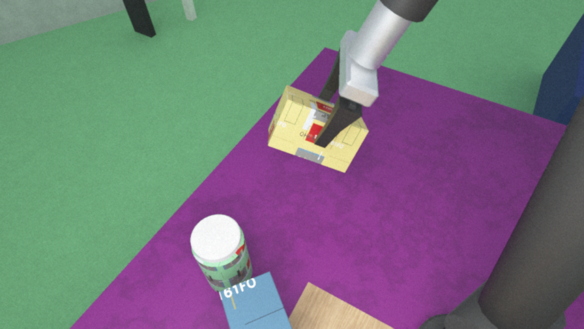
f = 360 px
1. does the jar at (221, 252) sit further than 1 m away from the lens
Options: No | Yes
No
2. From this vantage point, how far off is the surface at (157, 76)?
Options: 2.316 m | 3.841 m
2.316 m
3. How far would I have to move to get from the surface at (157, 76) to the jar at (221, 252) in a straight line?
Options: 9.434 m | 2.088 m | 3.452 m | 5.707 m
2.088 m
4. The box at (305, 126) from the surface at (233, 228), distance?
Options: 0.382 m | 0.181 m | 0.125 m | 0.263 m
0.181 m
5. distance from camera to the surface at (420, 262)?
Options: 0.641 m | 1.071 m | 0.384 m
0.641 m
